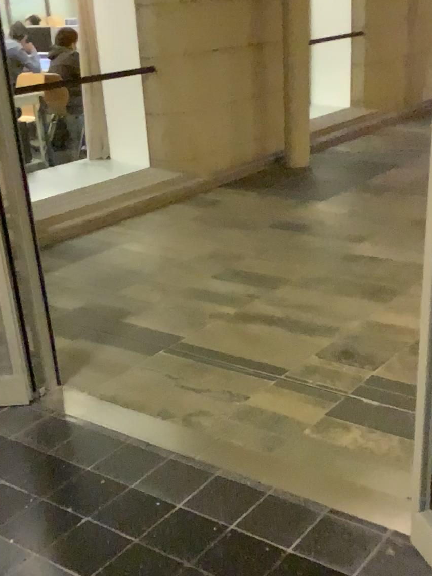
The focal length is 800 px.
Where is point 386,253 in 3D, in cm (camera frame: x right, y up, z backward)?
(97, 19, -460)

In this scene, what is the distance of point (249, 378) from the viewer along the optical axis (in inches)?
127

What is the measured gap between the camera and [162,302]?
13.6ft

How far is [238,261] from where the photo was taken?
4702mm

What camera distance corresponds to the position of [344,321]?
12.2 ft

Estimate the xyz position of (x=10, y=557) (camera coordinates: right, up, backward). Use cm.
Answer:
(-59, -77, -225)

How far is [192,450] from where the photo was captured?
2.74 meters

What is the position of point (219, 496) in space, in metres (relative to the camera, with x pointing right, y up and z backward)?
(0.01, -0.66, -2.48)

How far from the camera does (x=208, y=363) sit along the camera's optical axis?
340 centimetres

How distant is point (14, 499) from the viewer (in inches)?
99.5

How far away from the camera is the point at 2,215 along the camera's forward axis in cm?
297

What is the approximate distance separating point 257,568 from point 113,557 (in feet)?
1.37

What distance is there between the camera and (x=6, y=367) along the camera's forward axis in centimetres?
312
